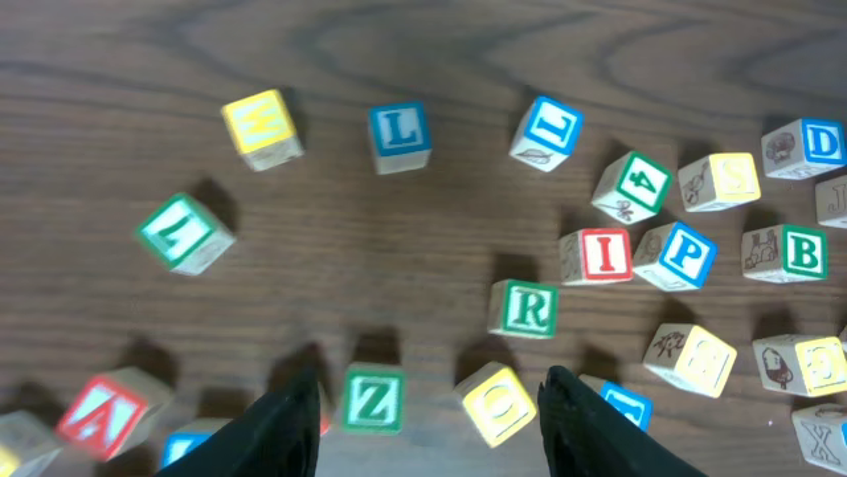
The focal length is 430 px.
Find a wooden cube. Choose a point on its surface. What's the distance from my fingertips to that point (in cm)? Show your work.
Where the fingertips would meet: pixel (422, 391), depth ≈ 9.5 cm
Wooden cube: pixel (257, 117), depth ≈ 23.4 cm
Ahead = object depth − fingertip depth = 23.4 − 9.5 = 13.9 cm
Right of the fingertips ≈ -9.1 cm
Down from the fingertips ≈ -10.0 cm
Distance = √(ahead² + right² + down²) = √(13.9² + (-9.1)² + (-10.0)²) = 19.4 cm
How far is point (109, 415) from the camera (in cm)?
20.0
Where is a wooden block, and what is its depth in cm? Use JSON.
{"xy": [690, 357], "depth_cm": 23.9}
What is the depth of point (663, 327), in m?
0.265
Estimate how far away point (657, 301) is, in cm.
27.3
